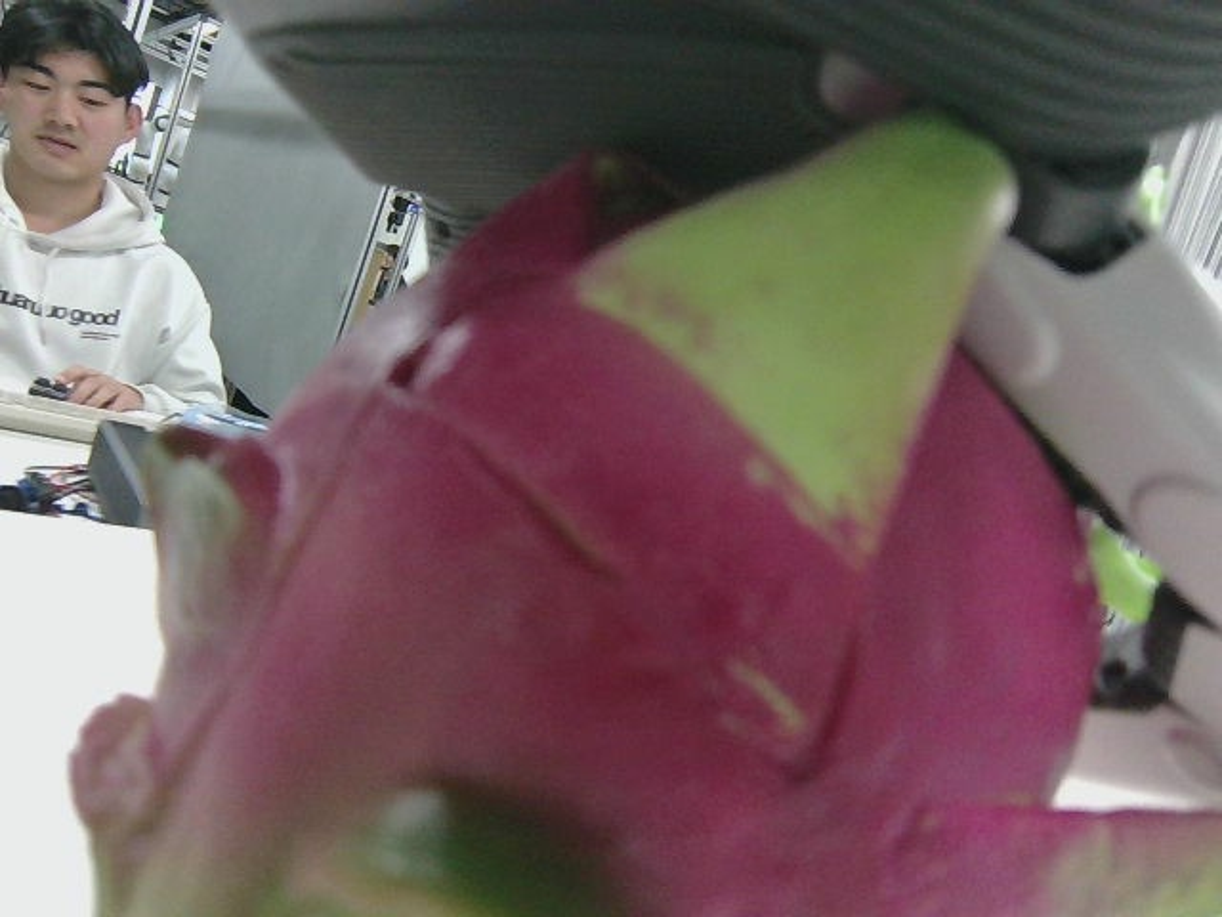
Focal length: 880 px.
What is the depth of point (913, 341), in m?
0.075
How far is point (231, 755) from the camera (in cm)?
7.6
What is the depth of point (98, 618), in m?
0.459
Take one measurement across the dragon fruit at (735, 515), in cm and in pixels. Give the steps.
Actual size ≈ 9.0 cm
Endpoints: (155, 515), (1074, 515)
Size in the image = 1074 − 155 = 919 px
